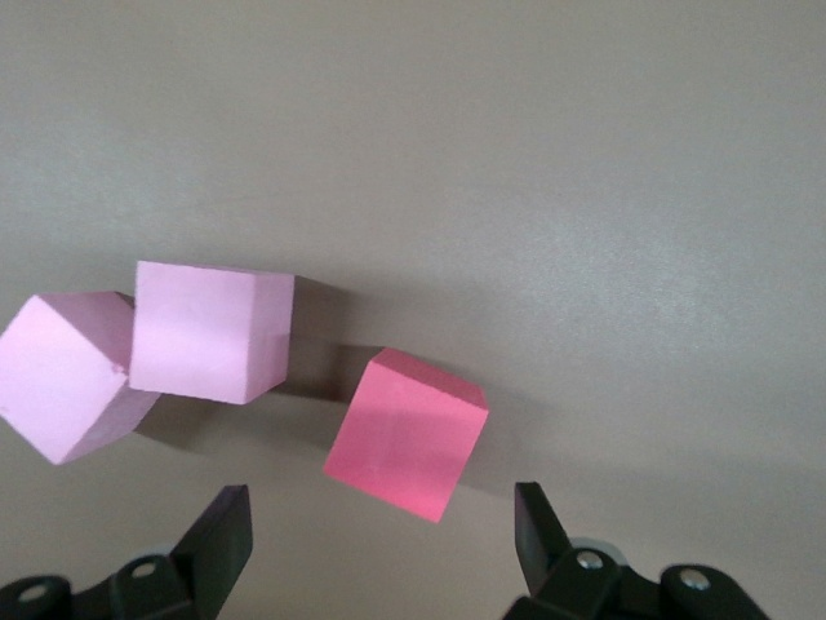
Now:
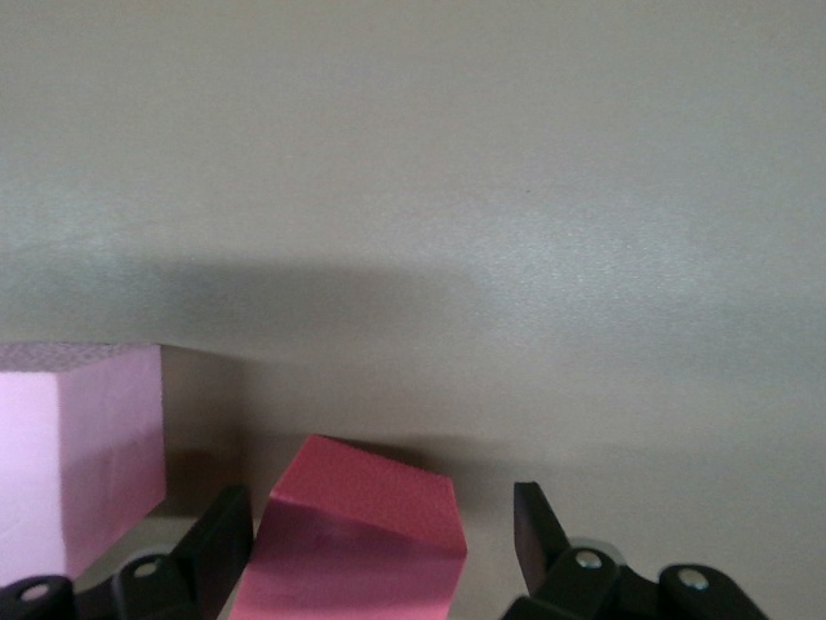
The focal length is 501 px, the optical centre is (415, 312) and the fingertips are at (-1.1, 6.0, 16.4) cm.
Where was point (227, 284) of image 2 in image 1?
[344, 239]
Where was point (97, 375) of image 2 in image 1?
[268, 282]
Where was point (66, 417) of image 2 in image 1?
[255, 303]
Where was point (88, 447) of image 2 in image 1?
[260, 326]
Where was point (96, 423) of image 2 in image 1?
[264, 313]
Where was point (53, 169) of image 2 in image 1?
[237, 149]
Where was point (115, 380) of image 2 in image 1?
[274, 289]
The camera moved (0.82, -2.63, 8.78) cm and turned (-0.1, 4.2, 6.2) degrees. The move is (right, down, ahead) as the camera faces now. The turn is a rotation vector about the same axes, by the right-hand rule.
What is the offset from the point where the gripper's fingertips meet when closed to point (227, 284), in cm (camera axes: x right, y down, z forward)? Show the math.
In image 1: (344, 239)
Lens distortion: small
With the camera's turn undone = (344, 239) rotated by (0.1, -4.2, -6.2) degrees = (298, 247)
Shift in x = 298 - 227 = 71 px
Pixels from centre = 298 - 415 = -117 px
Depth = (focal length * move right - pixels from centre * move ahead) / shift = (501 * 0.82 - (-117) * 8.78) / 71 = (410.82 - (-1027.26)) / 71 = 1438.08 / 71 = 20.3 cm
Right of the camera = (x - centre x) * depth / focal length = (227 - 415) * 20.3 / 501 = -7.6 cm
Down from the camera = (y - centre y) * depth / focal length = (284 - 312) * 20.3 / 501 = -1.1 cm
Offset = (right, down, depth) - fingertips = (-7.6, -1.1, 20.3) - (-1.1, 6.0, 16.4) = (-6.5, -7.1, 3.9) cm
Is that point where the fingertips would close? no
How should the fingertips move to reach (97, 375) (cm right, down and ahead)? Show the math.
In image 1: (268, 282)
Lens distortion: small
With the camera's turn undone = (268, 282) rotated by (0.1, -4.2, -6.2) degrees = (225, 299)
Shift in x = 225 - 97 = 128 px
Pixels from centre = 225 - 415 = -190 px
Depth = (focal length * move right - pixels from centre * move ahead) / shift = (501 * 0.82 - (-190) * 8.78) / 128 = (410.82 - (-1668.2)) / 128 = 2079.02 / 128 = 16.2 cm
Right of the camera = (x - centre x) * depth / focal length = (97 - 415) * 16.2 / 501 = -10.3 cm
Down from the camera = (y - centre y) * depth / focal length = (375 - 312) * 16.2 / 501 = 2.0 cm
Offset = (right, down, depth) - fingertips = (-10.3, 2.0, 16.2) - (-1.1, 6.0, 16.4) = (-9.2, -4.0, -0.2) cm
Is that point where the fingertips would close? no
